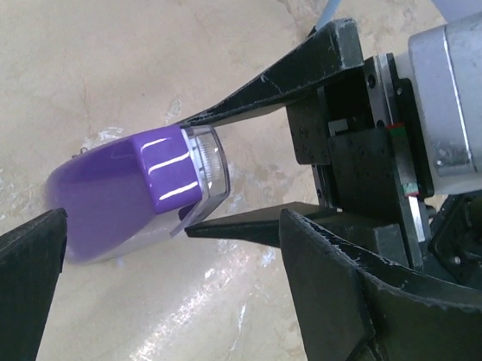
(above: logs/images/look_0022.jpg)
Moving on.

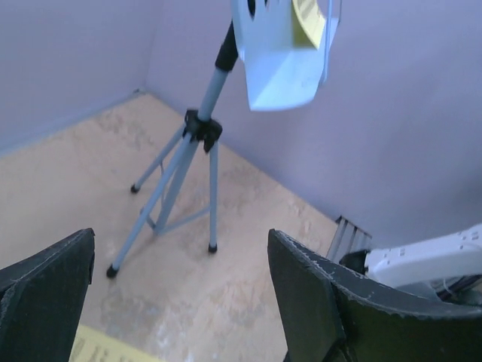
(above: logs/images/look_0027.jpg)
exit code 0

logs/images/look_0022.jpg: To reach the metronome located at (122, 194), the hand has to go left.
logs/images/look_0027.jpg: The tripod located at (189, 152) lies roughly thirty-four centimetres from the fingertips.
